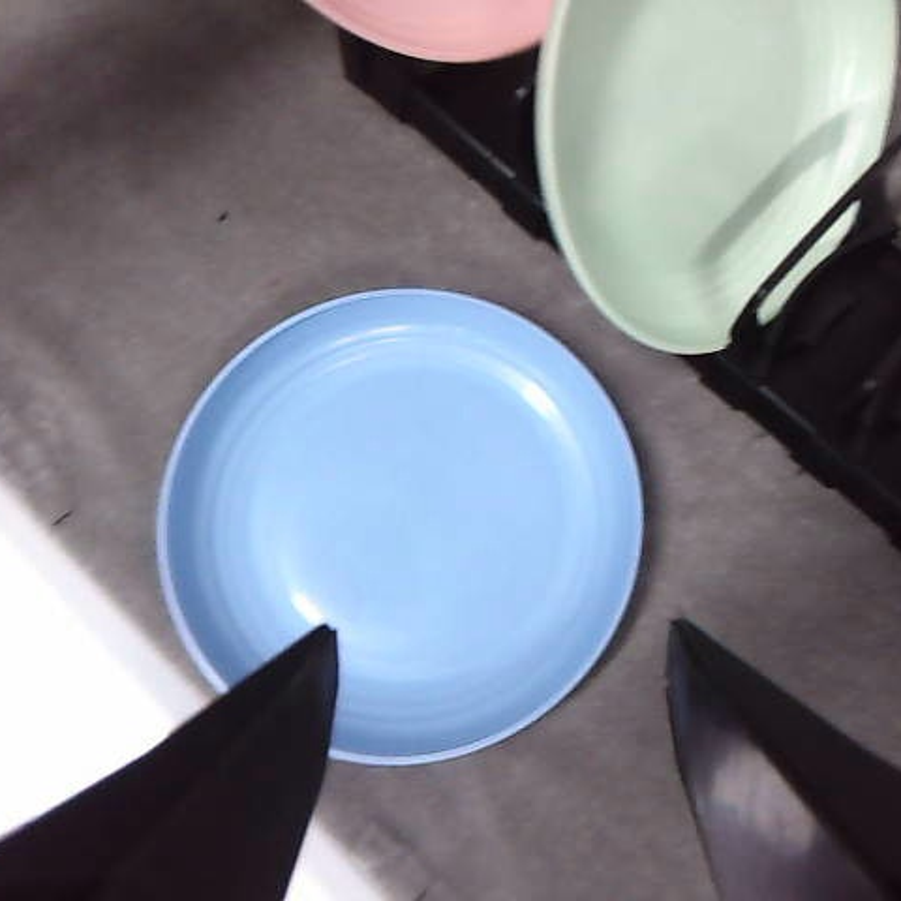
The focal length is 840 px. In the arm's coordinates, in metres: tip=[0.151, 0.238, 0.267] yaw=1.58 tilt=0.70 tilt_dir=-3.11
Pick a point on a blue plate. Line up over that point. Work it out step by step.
Blue plate: at (402, 517)
Going straight down, the gripper lands at: (510, 706)
Offset right in the image ≈ -0.047 m
Offset up in the image ≈ 0.079 m
Image right, in the arm's axes = (cos(yaw), sin(yaw)) = (cos(1.58), sin(1.58)) = (-0.009, 1.000)
Image up, in the arm's axes = (-sin(yaw), cos(yaw)) = (-1.000, -0.009)
Move = offset right × image right + offset up × image up = -0.047 × (-0.009, 1.000) + 0.079 × (-1.000, -0.009) = (-0.079, -0.048) m
New position = tip + move = (0.151, 0.238) + (-0.079, -0.048) = (0.072, 0.190) m
Distance to move = √((-0.079)² + (-0.048)²) = 0.092 m
Lined up before moving (within 0.02 m)? 0.092 ≥ 0.02, so no
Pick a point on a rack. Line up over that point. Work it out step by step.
Rack: at (900, 402)
Going straight down, the gripper lands at: (510, 706)
Offset right in the image ≈ 0.178 m
Offset up in the image ≈ 0.135 m
Image right, in the arm's axes = (cos(yaw), sin(yaw)) = (cos(1.58), sin(1.58)) = (-0.009, 1.000)
Image up, in the arm's axes = (-sin(yaw), cos(yaw)) = (-1.000, -0.009)
Move = offset right × image right + offset up × image up = 0.178 × (-0.009, 1.000) + 0.135 × (-1.000, -0.009) = (-0.137, 0.177) m
New position = tip + move = (0.151, 0.238) + (-0.137, 0.177) = (0.014, 0.415) m
Distance to move = √((-0.137)² + 0.177²) = 0.224 m
Lined up before moving (within 0.02 m)? 0.224 ≥ 0.02, so no
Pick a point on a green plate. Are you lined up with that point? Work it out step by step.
Green plate: at (702, 158)
Going straight down, the gripper lands at: (510, 706)
Offset right in the image ≈ 0.084 m
Offset up in the image ≈ 0.231 m
Image right, in the arm's axes = (cos(yaw), sin(yaw)) = (cos(1.58), sin(1.58)) = (-0.009, 1.000)
Image up, in the arm's axes = (-sin(yaw), cos(yaw)) = (-1.000, -0.009)
Move = offset right × image right + offset up × image up = 0.084 × (-0.009, 1.000) + 0.231 × (-1.000, -0.009) = (-0.232, 0.082) m
New position = tip + move = (0.151, 0.238) + (-0.232, 0.082) = (-0.081, 0.320) m
Distance to move = √((-0.232)² + 0.082²) = 0.246 m
Lined up (within 0.02 m)? 0.246 ≥ 0.02, so no
